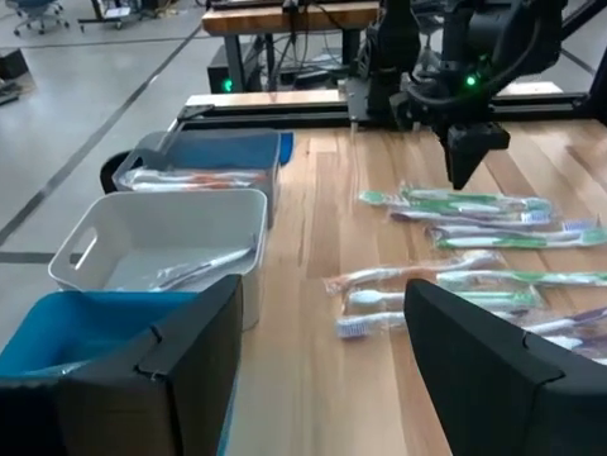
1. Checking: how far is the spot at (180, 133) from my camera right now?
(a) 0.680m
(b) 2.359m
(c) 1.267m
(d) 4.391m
a
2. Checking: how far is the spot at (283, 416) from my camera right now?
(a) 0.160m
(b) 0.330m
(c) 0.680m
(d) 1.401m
b
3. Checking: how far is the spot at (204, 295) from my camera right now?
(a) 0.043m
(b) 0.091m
b
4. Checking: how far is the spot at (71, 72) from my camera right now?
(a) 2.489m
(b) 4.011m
b
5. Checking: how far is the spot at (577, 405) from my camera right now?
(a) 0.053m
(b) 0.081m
a
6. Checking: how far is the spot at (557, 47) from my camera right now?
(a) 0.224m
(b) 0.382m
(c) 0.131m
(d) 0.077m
b
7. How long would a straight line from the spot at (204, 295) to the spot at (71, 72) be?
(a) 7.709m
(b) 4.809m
b
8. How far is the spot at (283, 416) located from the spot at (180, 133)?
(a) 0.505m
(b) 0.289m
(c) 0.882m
a
